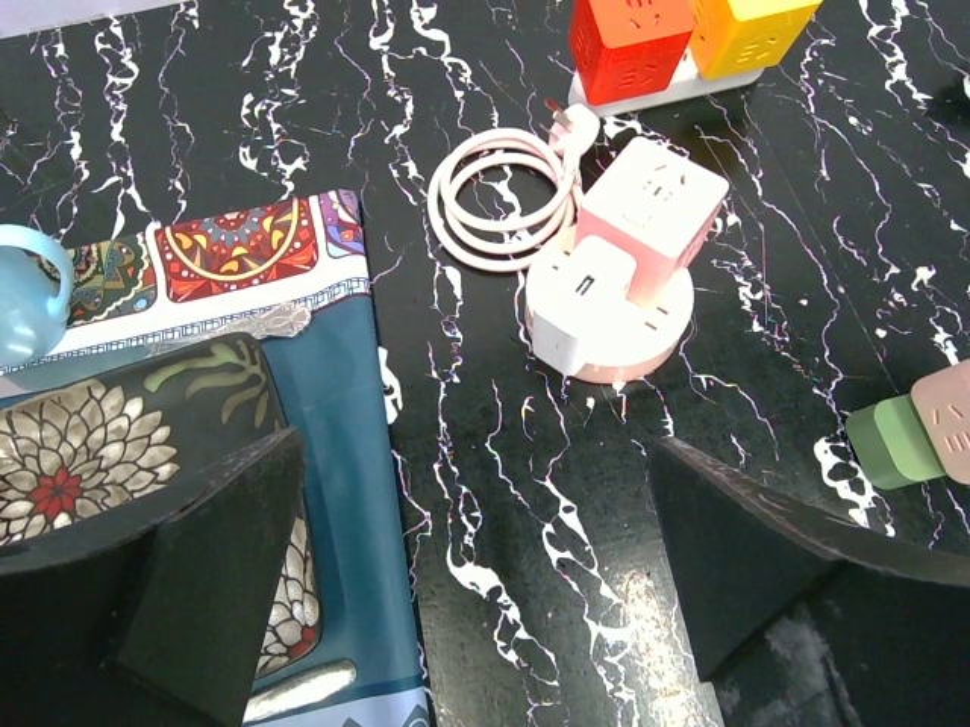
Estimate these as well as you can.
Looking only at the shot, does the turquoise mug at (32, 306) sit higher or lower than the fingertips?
Higher.
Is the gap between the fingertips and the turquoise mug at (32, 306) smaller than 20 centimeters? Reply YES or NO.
NO.
